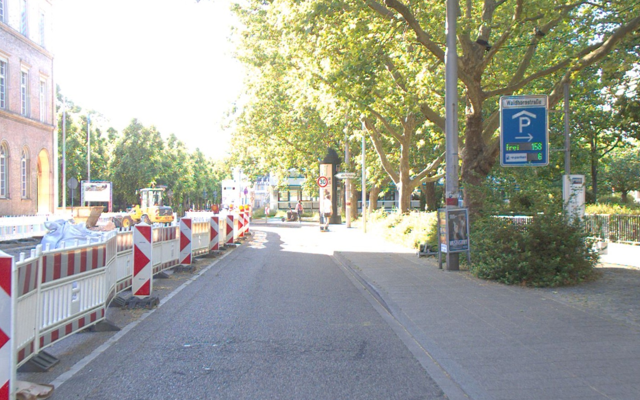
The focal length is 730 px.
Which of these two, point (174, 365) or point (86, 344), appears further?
point (86, 344)

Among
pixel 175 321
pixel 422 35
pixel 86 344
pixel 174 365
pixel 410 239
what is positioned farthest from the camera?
pixel 410 239

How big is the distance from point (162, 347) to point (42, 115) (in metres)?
38.4

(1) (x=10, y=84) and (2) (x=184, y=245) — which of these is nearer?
(2) (x=184, y=245)

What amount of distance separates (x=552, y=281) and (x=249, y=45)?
69.4 feet

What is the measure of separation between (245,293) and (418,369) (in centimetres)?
656

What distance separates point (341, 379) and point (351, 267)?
11.2m

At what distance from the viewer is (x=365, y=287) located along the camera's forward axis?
46.9ft

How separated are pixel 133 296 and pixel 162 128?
217ft

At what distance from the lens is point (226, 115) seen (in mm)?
51626

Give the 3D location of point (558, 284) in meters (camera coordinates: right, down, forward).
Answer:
(4.17, 1.40, 12.89)

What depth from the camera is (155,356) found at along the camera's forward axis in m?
7.66

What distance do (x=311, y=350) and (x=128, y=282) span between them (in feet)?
16.3

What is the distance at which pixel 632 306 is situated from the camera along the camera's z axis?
10594mm

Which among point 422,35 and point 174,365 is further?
point 422,35

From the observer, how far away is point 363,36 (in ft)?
53.2

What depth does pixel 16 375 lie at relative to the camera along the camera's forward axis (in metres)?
4.70

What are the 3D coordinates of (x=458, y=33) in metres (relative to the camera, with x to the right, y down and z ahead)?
(2.96, -3.39, 15.77)

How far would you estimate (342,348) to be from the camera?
8.05 meters

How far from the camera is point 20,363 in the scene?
4.57m

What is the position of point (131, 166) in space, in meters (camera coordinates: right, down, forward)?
(-17.14, -2.94, 66.64)

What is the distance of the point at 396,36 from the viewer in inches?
658

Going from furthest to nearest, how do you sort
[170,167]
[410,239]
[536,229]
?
[170,167] → [410,239] → [536,229]
